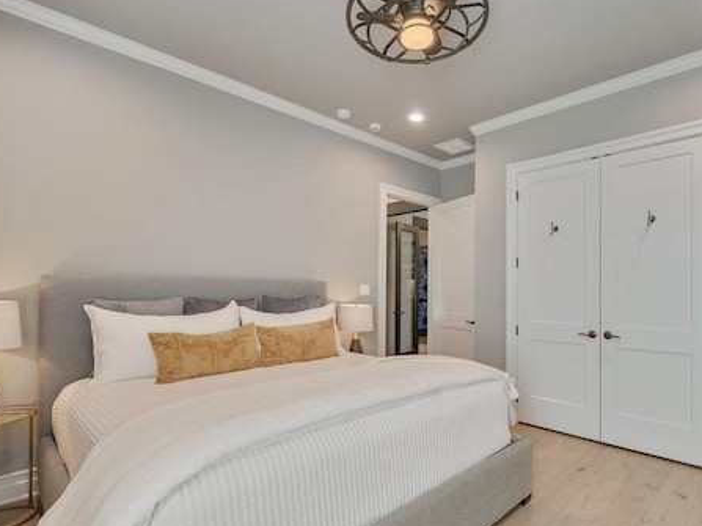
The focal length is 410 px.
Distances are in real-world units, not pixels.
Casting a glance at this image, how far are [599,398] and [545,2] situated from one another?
2.67 metres

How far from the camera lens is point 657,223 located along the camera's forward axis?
2.65 meters

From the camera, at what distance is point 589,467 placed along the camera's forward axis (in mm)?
2499

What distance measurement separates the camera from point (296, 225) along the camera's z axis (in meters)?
3.68

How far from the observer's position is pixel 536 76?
2936 mm

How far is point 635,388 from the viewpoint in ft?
8.87

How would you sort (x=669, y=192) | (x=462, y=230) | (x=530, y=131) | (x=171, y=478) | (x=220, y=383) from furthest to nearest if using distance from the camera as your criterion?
(x=462, y=230), (x=530, y=131), (x=669, y=192), (x=220, y=383), (x=171, y=478)

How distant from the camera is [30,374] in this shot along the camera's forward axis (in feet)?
8.42

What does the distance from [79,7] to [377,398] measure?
2.70m

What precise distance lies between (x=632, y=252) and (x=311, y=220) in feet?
8.47

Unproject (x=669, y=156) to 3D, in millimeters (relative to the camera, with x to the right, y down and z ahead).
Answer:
(2189, -732, 2626)

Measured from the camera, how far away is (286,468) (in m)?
1.27

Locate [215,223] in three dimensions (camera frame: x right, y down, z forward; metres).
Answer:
(-0.97, -0.28, 3.26)

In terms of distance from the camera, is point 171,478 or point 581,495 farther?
point 581,495

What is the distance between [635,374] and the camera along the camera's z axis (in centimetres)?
271

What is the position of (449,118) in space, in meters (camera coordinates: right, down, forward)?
(0.91, -1.28, 3.71)

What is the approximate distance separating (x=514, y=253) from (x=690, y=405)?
5.57 ft

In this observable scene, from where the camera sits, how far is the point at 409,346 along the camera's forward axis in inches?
231

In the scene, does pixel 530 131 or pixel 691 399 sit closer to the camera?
pixel 691 399

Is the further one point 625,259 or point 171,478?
point 625,259

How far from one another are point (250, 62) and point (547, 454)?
3448 millimetres

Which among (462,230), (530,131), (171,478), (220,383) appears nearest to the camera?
(171,478)

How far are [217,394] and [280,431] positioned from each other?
46cm
